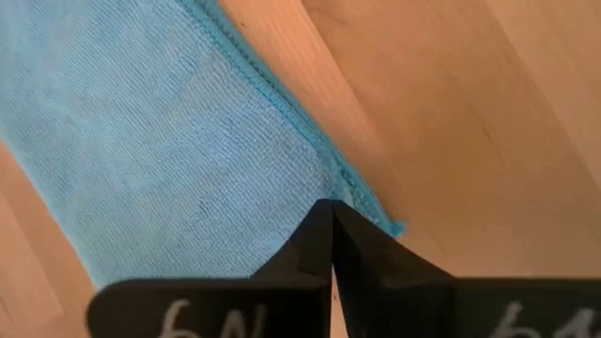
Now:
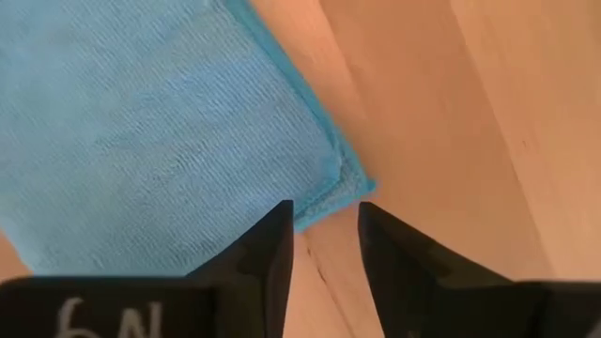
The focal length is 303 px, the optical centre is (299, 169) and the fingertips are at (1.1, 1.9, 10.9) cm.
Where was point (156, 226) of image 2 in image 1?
[189, 268]
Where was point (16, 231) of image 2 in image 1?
[91, 267]
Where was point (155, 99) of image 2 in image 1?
[176, 150]
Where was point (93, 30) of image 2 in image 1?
[126, 94]
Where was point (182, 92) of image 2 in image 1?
[196, 142]
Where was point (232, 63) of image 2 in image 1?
[233, 109]
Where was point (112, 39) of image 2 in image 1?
[139, 99]
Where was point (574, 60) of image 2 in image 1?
out of view
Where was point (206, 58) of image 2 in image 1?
[210, 108]
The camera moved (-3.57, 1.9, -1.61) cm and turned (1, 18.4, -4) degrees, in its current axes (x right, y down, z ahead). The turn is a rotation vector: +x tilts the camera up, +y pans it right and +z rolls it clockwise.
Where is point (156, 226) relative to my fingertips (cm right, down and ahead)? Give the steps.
Match in image 1: (189, 268)
Lens distortion: small
With the camera's turn undone = (189, 268) rotated by (-1, -18.4, 4) degrees = (49, 281)
Shift in x = 49 − 156 = -107 px
Pixels from centre = 49 − 299 = -250 px
Depth = (focal length × move right − pixels from centre × move ahead) / shift = (303 × (-3.57) − (-250) × (-1.61)) / (-107) = (-1081.71 − 402.5) / (-107) = -1484.21 / (-107) = 13.9 cm
Right of the camera = (x − centre x) × depth / focal length = (156 − 299) × 13.9 / 303 = -6.6 cm
Down from the camera = (y − centre y) × depth / focal length = (226 − 169) × 13.9 / 303 = 2.6 cm
Offset = (right, down, depth) − fingertips = (-6.6, 2.6, 13.9) − (1.1, 1.9, 10.9) = (-7.7, 0.7, 3.0) cm
Is that point where the fingertips would close? no
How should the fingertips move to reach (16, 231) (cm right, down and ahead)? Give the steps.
Match in image 1: (91, 267)
Lens distortion: small
With the camera's turn undone = (91, 267) rotated by (-1, -18.4, 4) degrees = (-114, 286)
Shift in x = -114 − 16 = -130 px
Pixels from centre = -114 − 299 = -413 px
Depth = (focal length × move right − pixels from centre × move ahead) / shift = (303 × (-3.57) − (-413) × (-1.61)) / (-130) = (-1081.71 − 664.93) / (-130) = -1746.64 / (-130) = 13.4 cm
Right of the camera ≈ -12.7 cm
Down from the camera ≈ 2.8 cm
Offset = (right, down, depth) − fingertips = (-12.7, 2.8, 13.4) − (1.1, 1.9, 10.9) = (-13.8, 0.9, 2.5) cm
Is that point where the fingertips would close? no
